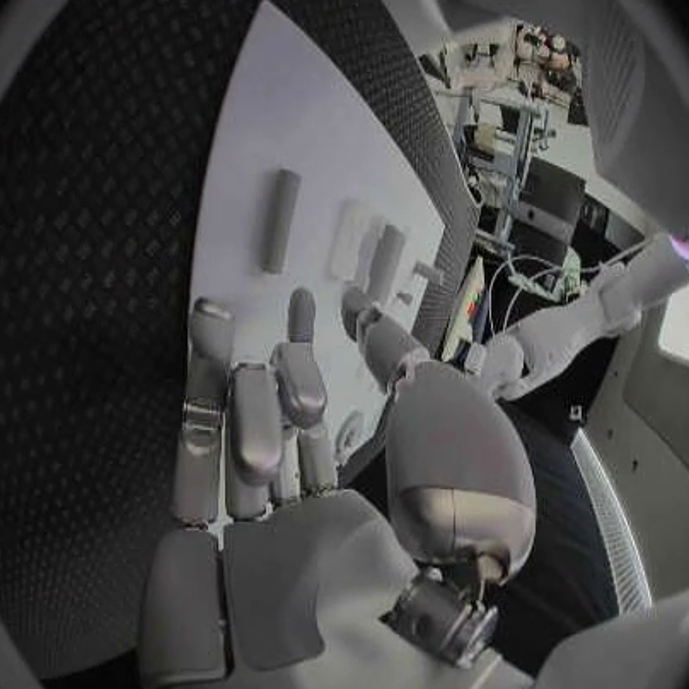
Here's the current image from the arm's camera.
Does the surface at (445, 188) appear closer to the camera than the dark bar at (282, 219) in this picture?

Nope.

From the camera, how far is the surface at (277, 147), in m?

About 0.115 m.

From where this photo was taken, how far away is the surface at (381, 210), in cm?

About 21.2 cm.

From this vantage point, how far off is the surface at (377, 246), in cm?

About 20.6 cm.

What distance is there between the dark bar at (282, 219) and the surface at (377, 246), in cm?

About 10.9 cm.

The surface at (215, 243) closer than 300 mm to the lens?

Yep.

